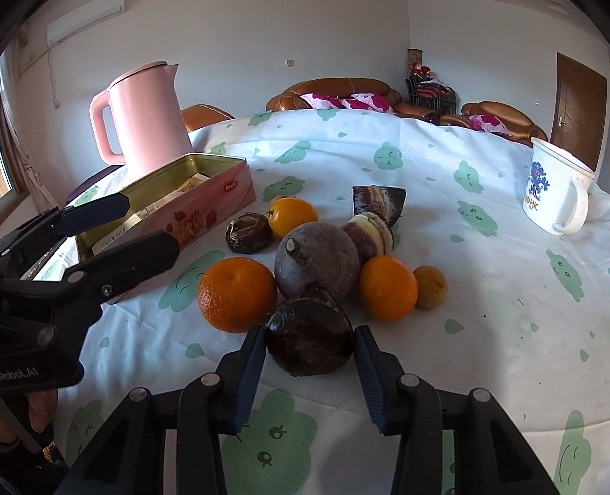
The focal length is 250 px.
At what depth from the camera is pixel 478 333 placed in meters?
0.121

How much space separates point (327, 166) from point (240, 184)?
13.3 centimetres

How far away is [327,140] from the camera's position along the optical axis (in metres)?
0.380

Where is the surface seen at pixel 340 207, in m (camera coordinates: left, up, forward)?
(-0.034, 0.040, 0.244)

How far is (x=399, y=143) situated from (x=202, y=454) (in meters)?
0.402

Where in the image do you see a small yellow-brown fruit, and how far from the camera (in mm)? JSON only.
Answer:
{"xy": [429, 287], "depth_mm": 134}

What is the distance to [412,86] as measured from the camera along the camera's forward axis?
3135mm

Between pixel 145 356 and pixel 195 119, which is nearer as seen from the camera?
pixel 145 356

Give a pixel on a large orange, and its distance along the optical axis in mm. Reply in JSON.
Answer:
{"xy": [236, 294], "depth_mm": 129}

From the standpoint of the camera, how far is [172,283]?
18.1 centimetres

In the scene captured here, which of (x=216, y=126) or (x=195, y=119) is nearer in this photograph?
(x=216, y=126)

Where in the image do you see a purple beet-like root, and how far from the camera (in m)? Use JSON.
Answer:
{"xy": [317, 266], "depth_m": 0.122}

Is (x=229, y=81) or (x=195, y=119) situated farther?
(x=229, y=81)

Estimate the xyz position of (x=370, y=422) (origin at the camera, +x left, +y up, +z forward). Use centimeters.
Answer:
(-3.1, -8.2, 9.4)

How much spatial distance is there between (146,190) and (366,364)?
1.136 feet

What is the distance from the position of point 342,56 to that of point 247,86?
1425 mm

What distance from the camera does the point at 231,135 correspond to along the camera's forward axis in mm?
444

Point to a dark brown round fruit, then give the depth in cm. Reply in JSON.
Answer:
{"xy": [309, 340], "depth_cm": 10.4}

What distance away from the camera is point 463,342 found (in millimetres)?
119

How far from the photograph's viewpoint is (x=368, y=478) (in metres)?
0.072

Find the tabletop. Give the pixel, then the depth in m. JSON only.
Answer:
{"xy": [488, 313], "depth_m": 0.130}

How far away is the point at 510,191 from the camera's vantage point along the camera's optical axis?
0.260 metres

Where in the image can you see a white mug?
[558, 195]
